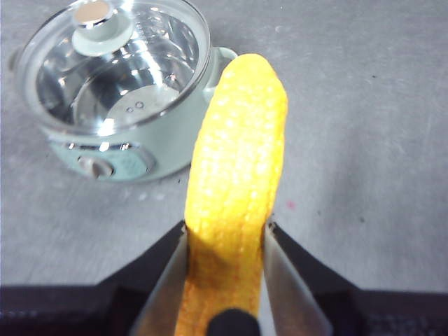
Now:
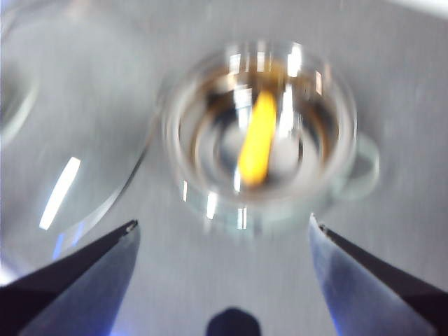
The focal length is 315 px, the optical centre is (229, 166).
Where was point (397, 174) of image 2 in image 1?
hidden
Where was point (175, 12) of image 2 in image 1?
[36, 24]
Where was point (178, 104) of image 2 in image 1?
[30, 67]
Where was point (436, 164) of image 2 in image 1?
[306, 78]
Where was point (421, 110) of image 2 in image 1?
[281, 42]
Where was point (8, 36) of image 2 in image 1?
out of view
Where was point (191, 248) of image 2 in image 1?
[92, 224]
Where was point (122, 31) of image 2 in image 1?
out of view
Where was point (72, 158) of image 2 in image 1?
out of view
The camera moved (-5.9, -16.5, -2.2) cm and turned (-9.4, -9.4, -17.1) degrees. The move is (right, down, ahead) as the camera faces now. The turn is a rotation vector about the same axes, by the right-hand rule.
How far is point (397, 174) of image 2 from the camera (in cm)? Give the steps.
Same point in image 1: hidden, so can't triangulate
Depth by eye ≈ 48.1 cm
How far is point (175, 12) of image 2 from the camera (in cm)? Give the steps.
Same point in image 1: (36, 24)
Lens distortion: small
Without the rotation = (36, 24) rotated by (9.4, 9.4, 17.1) degrees = (142, -76)
Shift in y = -76 - 12 = -88 px
Pixels from centre = -76 - 166 = -242 px
Depth = (focal length * move down - pixels from centre * move ahead) / shift = (315 * (-16.5) - (-242) * (-2.2)) / (-88) = (-5197.5 - 532.4) / (-88) = -5729.9 / (-88) = 65.1 cm
